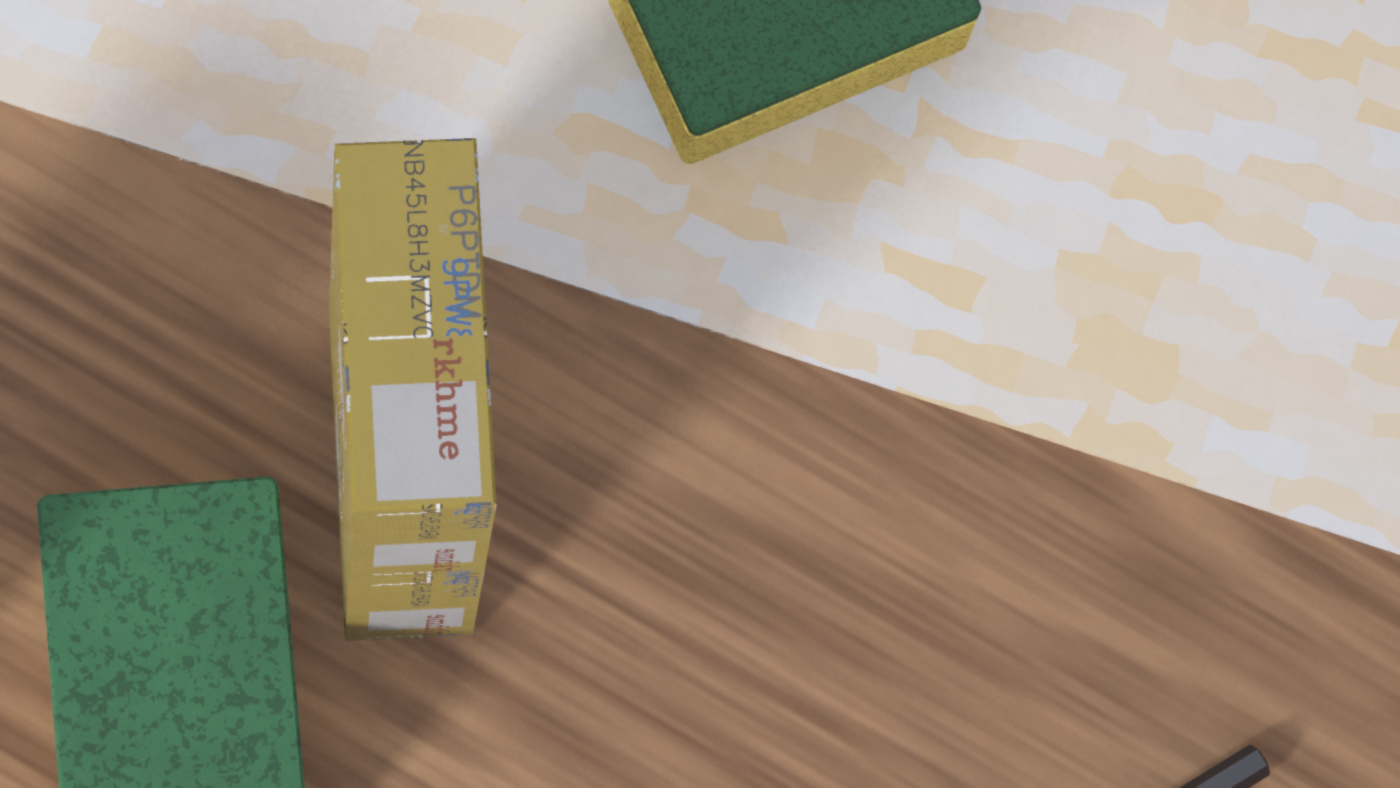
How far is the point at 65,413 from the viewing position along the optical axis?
155.8 cm

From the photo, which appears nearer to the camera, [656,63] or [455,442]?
[455,442]

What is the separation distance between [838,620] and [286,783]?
16.1 cm

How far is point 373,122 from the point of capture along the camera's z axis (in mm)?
1579

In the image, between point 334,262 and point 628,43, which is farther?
point 628,43

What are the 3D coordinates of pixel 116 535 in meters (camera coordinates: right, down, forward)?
(-0.152, 0.037, 1.512)

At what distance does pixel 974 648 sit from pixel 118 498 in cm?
23.5

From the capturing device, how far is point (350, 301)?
4.543ft

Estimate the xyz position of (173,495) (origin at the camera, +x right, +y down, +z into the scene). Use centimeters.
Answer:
(-13.8, 2.7, 151.5)

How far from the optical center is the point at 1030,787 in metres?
1.554

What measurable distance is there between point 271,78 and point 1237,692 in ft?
1.020

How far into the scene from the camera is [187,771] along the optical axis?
150.0 cm

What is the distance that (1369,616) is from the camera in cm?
157.1

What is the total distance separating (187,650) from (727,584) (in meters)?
0.151

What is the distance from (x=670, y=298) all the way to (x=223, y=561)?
14.9 cm

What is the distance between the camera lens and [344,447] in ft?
4.715

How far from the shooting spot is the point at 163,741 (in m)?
1.501

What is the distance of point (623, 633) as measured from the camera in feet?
5.104

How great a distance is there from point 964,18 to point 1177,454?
5.21 inches

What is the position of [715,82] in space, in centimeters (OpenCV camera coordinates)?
(0.4, -8.3, 155.0)

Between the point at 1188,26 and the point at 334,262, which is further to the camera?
the point at 1188,26
